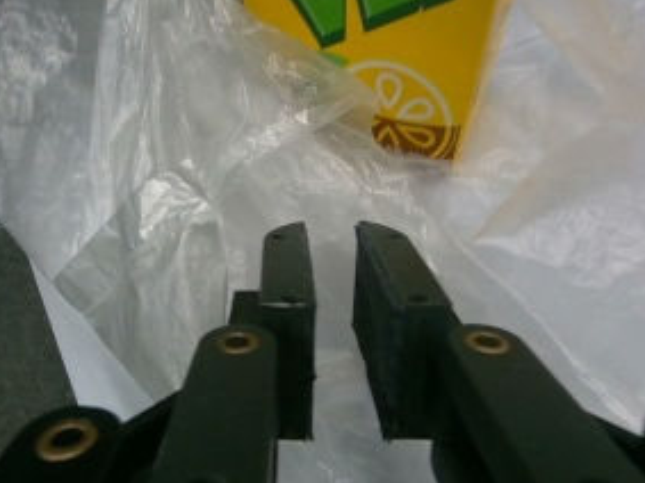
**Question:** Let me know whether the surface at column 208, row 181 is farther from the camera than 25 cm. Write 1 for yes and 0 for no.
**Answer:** 0

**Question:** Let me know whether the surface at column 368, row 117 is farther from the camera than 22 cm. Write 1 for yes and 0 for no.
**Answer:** 0

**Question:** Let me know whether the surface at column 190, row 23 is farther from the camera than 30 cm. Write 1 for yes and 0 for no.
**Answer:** 0

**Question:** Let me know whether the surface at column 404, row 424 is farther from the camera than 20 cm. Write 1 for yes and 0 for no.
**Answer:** 0

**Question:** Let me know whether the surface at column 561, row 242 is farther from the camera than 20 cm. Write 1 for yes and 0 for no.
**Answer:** 0

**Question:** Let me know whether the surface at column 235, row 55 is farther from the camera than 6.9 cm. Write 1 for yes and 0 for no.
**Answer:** 1

